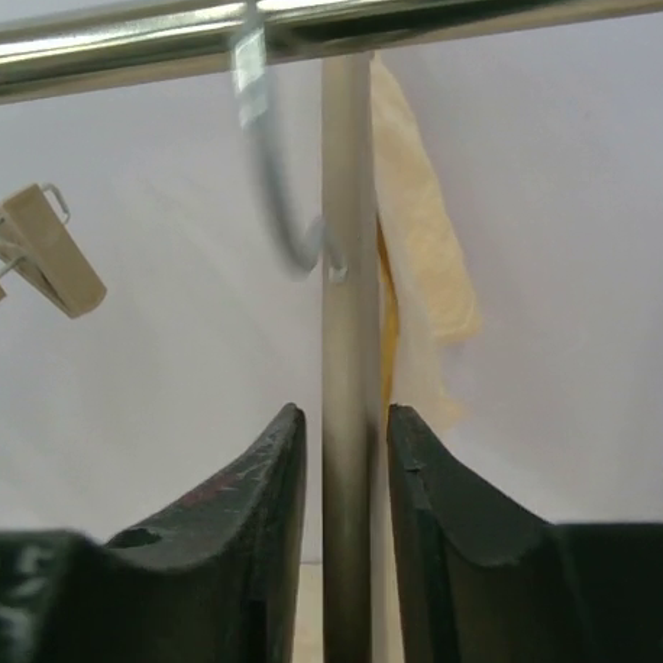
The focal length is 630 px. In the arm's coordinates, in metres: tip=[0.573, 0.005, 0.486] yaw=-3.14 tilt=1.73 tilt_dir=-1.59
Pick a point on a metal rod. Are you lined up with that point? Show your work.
Metal rod: at (345, 197)
Where the gripper would land, going straight down: (352, 419)
Gap right in the picture ≈ 0.006 m
Gap up in the picture ≈ 0.023 m
Picture right, in the arm's axes = (cos(yaw), sin(yaw)) = (cos(-3.14), sin(-3.14)) = (-1.000, -0.002)
Picture up, in the arm's axes = (-sin(yaw), cos(yaw)) = (0.002, -1.000)
Move = gap right × picture right + gap up × picture up = 0.006 × (-1.000, -0.002) + 0.023 × (0.002, -1.000) = (-0.006, -0.023) m
Goal = tip + move = (0.573, 0.005) + (-0.006, -0.023) = (0.567, -0.018) m
Distance to move = √((-0.006)² + (-0.023)²) = 0.024 m
Lined up (within 0.02 m)? 0.024 ≥ 0.02, so no
